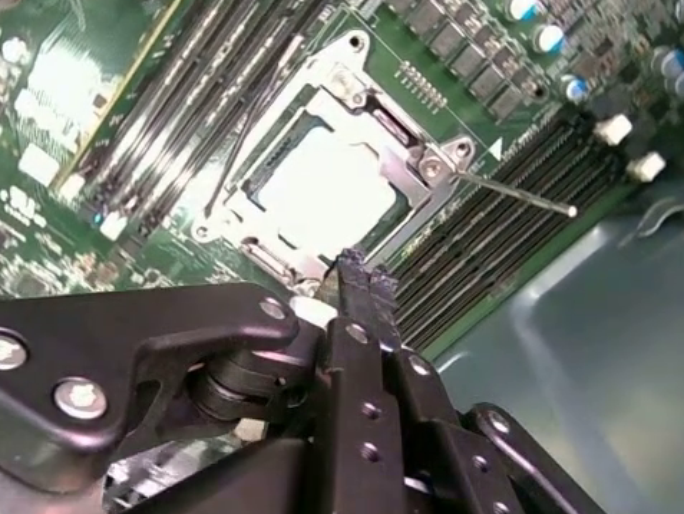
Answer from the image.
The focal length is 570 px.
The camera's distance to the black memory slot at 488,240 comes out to 235 millimetres.
